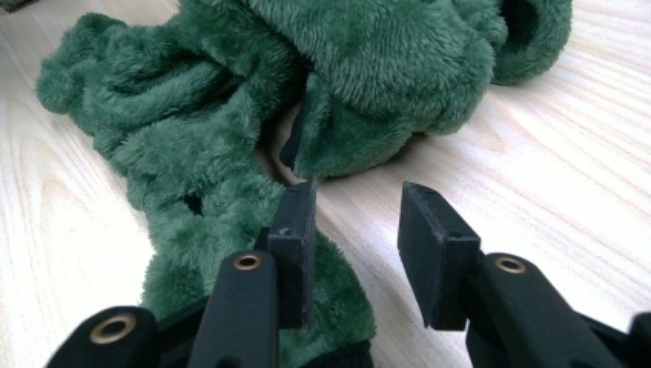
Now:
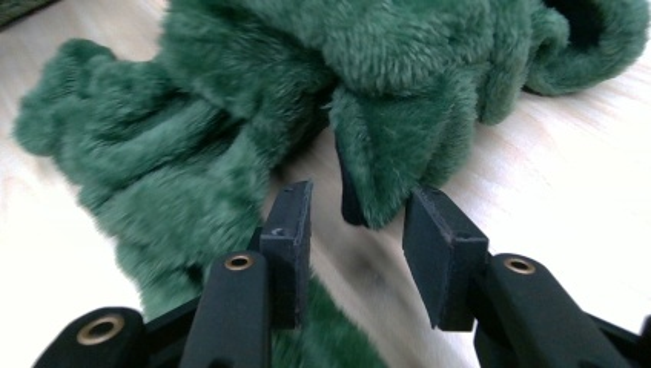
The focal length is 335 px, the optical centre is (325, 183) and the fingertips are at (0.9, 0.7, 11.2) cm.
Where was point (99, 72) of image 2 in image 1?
[115, 37]
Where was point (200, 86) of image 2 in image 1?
[207, 45]
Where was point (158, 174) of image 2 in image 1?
[166, 121]
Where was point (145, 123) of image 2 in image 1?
[154, 81]
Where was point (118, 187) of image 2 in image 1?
[130, 132]
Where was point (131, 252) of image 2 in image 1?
[141, 183]
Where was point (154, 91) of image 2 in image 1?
[162, 52]
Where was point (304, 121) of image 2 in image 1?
[294, 84]
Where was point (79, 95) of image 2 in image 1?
[95, 58]
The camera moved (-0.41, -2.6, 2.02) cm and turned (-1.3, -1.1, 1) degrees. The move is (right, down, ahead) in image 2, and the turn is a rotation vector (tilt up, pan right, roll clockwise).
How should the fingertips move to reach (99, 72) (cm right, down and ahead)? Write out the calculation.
Same point in image 1: (115, 37)
Lens distortion: small
Without the rotation = (115, 37) rotated by (1.3, 1.1, -1) degrees = (119, 33)
Parallax in y = 33 - 72 = -39 px
Pixels from centre = 33 - 183 = -150 px
Depth = (focal length * move down - pixels from centre * move ahead) / parallax = (335 * (-2.6) - (-150) * 2.02) / (-39) = (-871 - (-303)) / (-39) = -568 / (-39) = 14.6 cm
Right of the camera ~ -10.0 cm
Down from the camera ~ -4.9 cm
Offset = (right, down, depth) - fingertips = (-10.0, -4.9, 14.6) - (0.9, 0.7, 11.2) = (-10.9, -5.6, 3.4) cm
Would closing now pinch that exact spot? no
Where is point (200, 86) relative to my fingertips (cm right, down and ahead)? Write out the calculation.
Same point in image 1: (207, 45)
Lens distortion: small
Without the rotation = (207, 45) rotated by (1.3, 1.1, -1) degrees = (211, 39)
Parallax in y = 39 - 86 = -47 px
Pixels from centre = 39 - 183 = -144 px
Depth = (focal length * move down - pixels from centre * move ahead) / parallax = (335 * (-2.6) - (-144) * 2.02) / (-47) = (-871 - (-290.88)) / (-47) = -580.12 / (-47) = 12.3 cm
Right of the camera = (x - centre x) * depth / focal length = (200 - 325) * 12.3 / 335 = -4.6 cm
Down from the camera = (y - centre y) * depth / focal length = (86 - 183) * 12.3 / 335 = -3.6 cm
Offset = (right, down, depth) - fingertips = (-4.6, -3.6, 12.3) - (0.9, 0.7, 11.2) = (-5.5, -4.3, 1.1) cm
Would closing now pinch that exact spot? no
